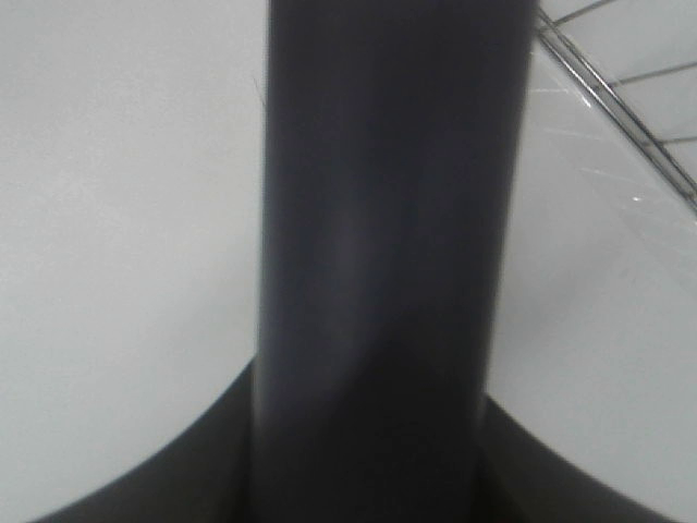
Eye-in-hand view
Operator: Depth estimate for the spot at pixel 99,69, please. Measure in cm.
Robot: approximately 21.1 centimeters
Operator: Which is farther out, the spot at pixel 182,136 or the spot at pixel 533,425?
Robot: the spot at pixel 533,425
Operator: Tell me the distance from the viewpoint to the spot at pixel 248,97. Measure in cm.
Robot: approximately 22.2 centimeters
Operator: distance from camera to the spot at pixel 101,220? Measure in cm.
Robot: approximately 21.9 centimeters
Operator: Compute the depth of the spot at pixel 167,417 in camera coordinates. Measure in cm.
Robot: approximately 23.5 centimeters
